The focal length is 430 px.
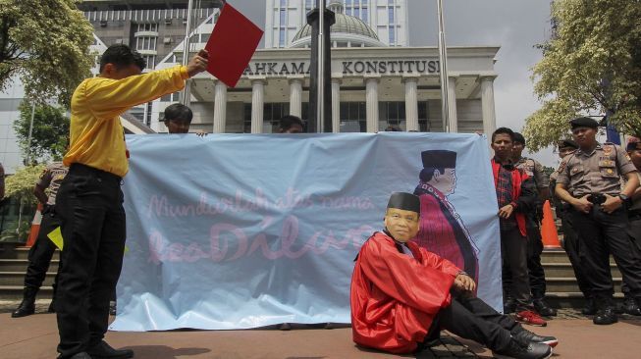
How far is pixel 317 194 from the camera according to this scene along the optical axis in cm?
383

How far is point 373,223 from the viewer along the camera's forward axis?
12.5ft

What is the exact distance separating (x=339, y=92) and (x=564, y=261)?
98.6 feet

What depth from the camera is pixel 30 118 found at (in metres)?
34.8

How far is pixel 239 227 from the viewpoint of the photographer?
148 inches

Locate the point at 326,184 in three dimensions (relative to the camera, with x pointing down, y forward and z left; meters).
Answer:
(0.05, 3.86, -0.05)

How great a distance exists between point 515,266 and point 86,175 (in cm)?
357

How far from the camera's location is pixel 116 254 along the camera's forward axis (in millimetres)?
2664

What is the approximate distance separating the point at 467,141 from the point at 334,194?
1.34 meters

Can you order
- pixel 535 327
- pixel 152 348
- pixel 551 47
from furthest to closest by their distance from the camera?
pixel 551 47
pixel 535 327
pixel 152 348

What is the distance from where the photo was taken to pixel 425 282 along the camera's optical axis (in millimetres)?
2545

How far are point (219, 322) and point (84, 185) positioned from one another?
1.64 m

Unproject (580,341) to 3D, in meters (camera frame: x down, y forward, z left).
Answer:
(1.16, 3.08, -1.86)

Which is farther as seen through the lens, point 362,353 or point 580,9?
point 580,9

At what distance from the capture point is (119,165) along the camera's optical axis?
8.48 feet

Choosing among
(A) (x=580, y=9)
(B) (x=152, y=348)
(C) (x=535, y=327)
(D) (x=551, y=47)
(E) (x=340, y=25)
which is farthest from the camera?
(E) (x=340, y=25)

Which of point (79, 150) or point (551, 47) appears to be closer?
point (79, 150)

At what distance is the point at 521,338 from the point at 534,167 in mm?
2641

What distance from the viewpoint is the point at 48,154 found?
35781 millimetres

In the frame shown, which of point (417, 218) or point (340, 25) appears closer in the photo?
point (417, 218)

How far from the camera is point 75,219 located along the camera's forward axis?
2.36 meters

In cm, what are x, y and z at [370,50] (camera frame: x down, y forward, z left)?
(-1018, 3397, -395)

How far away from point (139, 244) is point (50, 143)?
37.9 m
